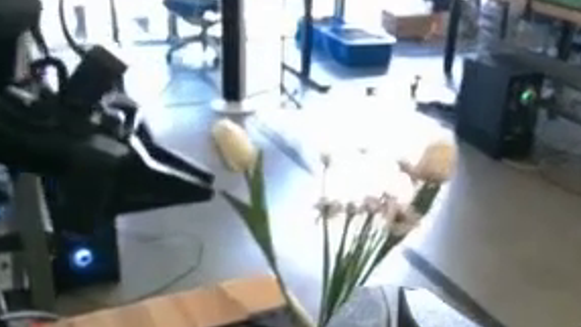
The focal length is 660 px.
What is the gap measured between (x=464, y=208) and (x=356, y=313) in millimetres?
3056

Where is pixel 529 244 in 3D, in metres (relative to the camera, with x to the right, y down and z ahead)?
(1.010, 0.343, 2.707)

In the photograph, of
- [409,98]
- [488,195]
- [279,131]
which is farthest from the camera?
[409,98]

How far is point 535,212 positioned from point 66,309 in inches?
80.60

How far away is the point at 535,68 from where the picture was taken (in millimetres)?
3465

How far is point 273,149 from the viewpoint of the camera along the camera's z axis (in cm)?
362.8

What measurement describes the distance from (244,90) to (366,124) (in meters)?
0.863

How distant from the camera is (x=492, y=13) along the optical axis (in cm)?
401.2

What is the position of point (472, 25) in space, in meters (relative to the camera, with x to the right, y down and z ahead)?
(1.281, -0.964, 4.613)

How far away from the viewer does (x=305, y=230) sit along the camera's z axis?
2.791m

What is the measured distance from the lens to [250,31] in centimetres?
461.3

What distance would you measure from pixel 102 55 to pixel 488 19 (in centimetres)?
390.3

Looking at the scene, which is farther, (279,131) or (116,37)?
(116,37)

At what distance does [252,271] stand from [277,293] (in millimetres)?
1611

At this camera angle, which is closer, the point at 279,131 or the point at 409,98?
the point at 279,131

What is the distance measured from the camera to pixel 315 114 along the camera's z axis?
13.693 ft

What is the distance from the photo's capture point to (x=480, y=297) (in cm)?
235.7

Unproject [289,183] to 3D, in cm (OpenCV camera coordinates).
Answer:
(0.2, 10.2, 321.9)

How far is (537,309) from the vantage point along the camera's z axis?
7.498 ft

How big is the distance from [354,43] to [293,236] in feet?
8.506

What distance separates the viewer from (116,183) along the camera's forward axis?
46.9 centimetres

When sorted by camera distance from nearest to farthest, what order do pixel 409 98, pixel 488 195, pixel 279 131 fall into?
pixel 488 195, pixel 279 131, pixel 409 98
